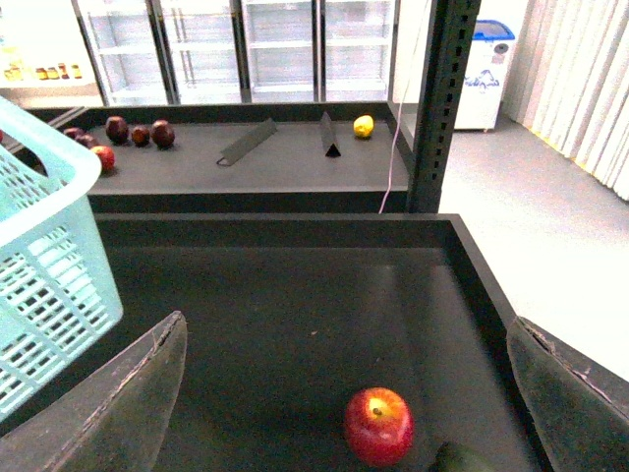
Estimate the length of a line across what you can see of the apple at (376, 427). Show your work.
True size: about 7.7 cm
Edge pixels: (345, 427), (413, 427)
Size in pixels = 413 - 345 = 68 px
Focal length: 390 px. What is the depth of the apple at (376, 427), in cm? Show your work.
Depth = focal length * true size / size in pixels = 390 * 7.7 / 68 = 44.2 cm
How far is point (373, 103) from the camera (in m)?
1.488
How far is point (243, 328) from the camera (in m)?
0.642
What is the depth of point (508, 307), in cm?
58.8
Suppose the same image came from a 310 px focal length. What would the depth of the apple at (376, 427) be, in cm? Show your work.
Depth = focal length * true size / size in pixels = 310 * 7.7 / 68 = 35.1 cm
